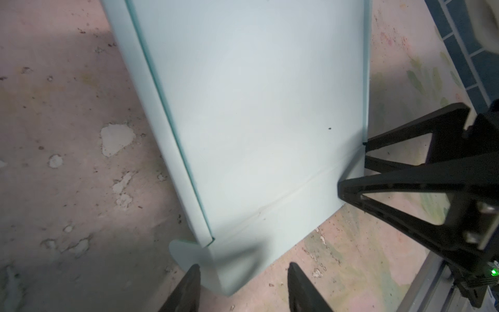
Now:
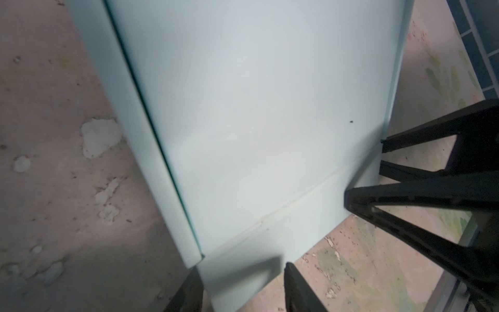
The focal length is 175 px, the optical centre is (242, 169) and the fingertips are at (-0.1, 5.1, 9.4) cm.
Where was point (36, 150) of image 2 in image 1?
[66, 150]
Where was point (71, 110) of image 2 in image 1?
[92, 117]
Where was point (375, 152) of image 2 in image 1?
[360, 152]
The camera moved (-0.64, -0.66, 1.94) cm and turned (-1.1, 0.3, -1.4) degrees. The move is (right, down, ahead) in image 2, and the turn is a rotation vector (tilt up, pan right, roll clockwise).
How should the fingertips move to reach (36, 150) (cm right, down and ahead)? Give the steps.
In image 1: (66, 150)
Lens distortion: small
Without the rotation = (66, 150) rotated by (1.1, -0.3, 1.4) degrees = (64, 142)
Parallax in x = 64 - 36 = 28 px
Pixels from centre = 64 - 242 = -178 px
Depth = (focal length × move right - pixels from centre × move ahead) / parallax = (175 × (-0.64) - (-178) × 1.94) / 28 = (-112 - (-345.32)) / 28 = 233.32 / 28 = 8.3 cm
Right of the camera = (x - centre x) × depth / focal length = (36 - 242) × 8.3 / 175 = -9.8 cm
Down from the camera = (y - centre y) × depth / focal length = (150 - 169) × 8.3 / 175 = -0.9 cm
From the fingertips = (right, down, depth) - fingertips = (-9.8, -0.9, 8.3) - (-0.1, 5.1, 9.4) = (-9.7, -6.0, -1.1) cm
Between the fingers? no
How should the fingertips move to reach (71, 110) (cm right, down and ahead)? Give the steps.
In image 1: (92, 117)
Lens distortion: small
Without the rotation = (92, 117) rotated by (1.1, -0.3, 1.4) degrees = (91, 109)
Parallax in x = 91 - 71 = 20 px
Pixels from centre = 91 - 242 = -151 px
Depth = (focal length × move right - pixels from centre × move ahead) / parallax = (175 × (-0.64) - (-151) × 1.94) / 20 = (-112 - (-292.94)) / 20 = 180.94 / 20 = 9.0 cm
Right of the camera ≈ -8.8 cm
Down from the camera ≈ -2.9 cm
From the fingertips = (right, down, depth) - fingertips = (-8.8, -2.9, 9.0) - (-0.1, 5.1, 9.4) = (-8.7, -8.0, -0.4) cm
Between the fingers? no
